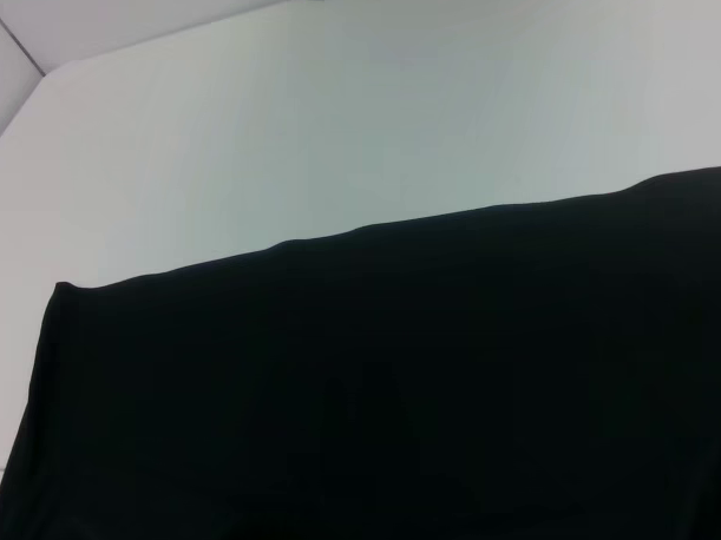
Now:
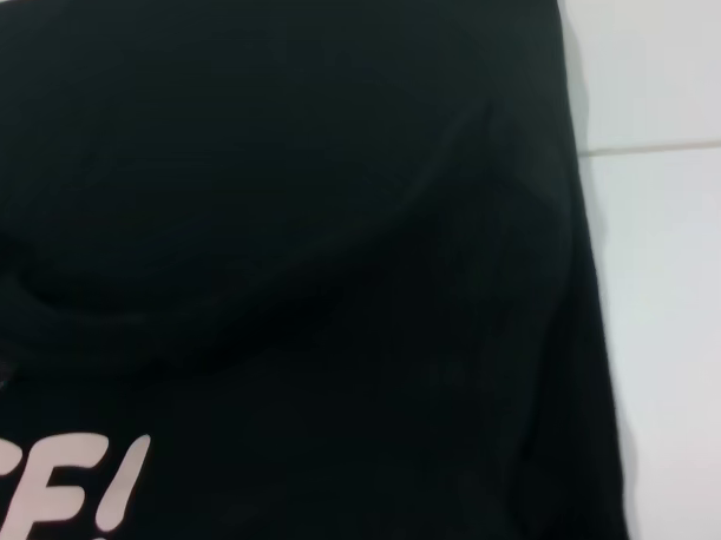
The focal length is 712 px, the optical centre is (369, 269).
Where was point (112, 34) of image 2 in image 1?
[327, 302]
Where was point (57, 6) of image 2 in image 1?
[270, 267]
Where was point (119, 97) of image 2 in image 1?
[346, 372]
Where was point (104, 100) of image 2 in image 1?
[332, 375]
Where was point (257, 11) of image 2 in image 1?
[460, 283]
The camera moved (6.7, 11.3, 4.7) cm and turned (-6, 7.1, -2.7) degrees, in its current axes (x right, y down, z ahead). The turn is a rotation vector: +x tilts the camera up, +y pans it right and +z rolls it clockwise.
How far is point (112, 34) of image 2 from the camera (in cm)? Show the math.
Same point in image 1: (327, 302)
Lens distortion: small
With the camera's turn undone = (327, 302) rotated by (6, -7.1, 2.7) degrees = (237, 223)
Disparity in y = 223 - 34 = 189 px
Pixels from centre = 223 - 269 = -46 px
Depth = (focal length · move down - pixels from centre · move ahead) / disparity = (712 · 11.3 - (-46) · 4.7) / 189 = (8045.6 - (-216.2)) / 189 = 8261.8 / 189 = 43.7 cm
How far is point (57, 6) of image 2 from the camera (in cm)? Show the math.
Same point in image 1: (270, 267)
Lens distortion: small
With the camera's turn undone = (270, 267) rotated by (6, -7.1, 2.7) degrees = (179, 184)
Disparity in y = 184 - 6 = 178 px
Pixels from centre = 184 - 269 = -85 px
Depth = (focal length · move down - pixels from centre · move ahead) / disparity = (712 · 11.3 - (-85) · 4.7) / 178 = (8045.6 - (-399.5)) / 178 = 8445.1 / 178 = 47.4 cm
